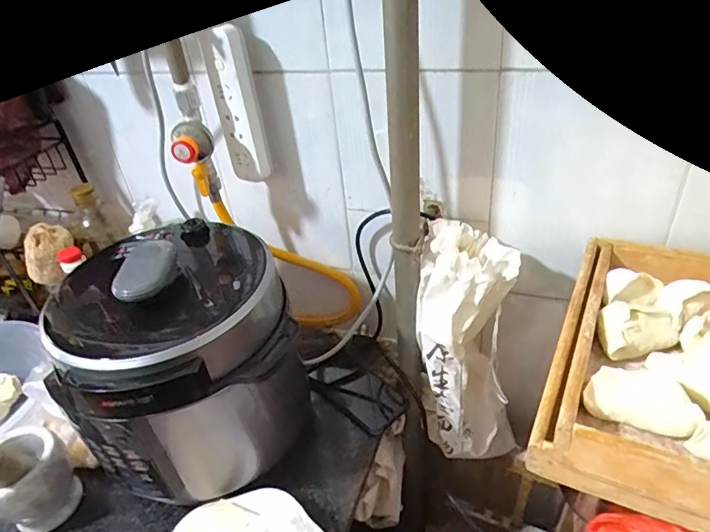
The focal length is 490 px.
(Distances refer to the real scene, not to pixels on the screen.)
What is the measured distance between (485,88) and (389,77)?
0.123 m

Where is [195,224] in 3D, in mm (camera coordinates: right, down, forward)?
(-200, -52, 619)

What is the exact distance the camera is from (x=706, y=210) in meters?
0.551

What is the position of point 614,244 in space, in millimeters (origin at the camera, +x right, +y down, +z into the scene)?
(300, -24, 572)

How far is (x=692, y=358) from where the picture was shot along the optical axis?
415 mm

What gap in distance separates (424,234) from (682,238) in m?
0.296

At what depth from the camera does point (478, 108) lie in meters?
0.563

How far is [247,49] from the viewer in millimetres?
597

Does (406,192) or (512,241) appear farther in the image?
(512,241)

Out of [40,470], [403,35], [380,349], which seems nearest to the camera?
[403,35]

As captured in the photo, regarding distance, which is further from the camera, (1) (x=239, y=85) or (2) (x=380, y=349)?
(2) (x=380, y=349)

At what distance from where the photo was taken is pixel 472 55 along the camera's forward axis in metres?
0.531

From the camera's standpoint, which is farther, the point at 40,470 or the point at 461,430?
the point at 461,430

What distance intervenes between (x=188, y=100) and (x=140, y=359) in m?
0.305

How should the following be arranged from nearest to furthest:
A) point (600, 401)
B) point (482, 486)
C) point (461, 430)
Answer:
point (600, 401) < point (461, 430) < point (482, 486)

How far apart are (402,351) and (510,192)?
0.873ft

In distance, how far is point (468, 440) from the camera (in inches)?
28.08

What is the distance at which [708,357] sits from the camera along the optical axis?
0.416 meters

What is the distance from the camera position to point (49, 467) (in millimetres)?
593

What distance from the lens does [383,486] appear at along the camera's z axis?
2.481ft

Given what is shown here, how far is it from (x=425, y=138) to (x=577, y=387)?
340mm

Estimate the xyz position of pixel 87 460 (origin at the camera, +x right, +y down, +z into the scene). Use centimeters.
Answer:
(-36.2, 26.4, 66.9)

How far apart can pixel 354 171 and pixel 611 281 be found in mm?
349
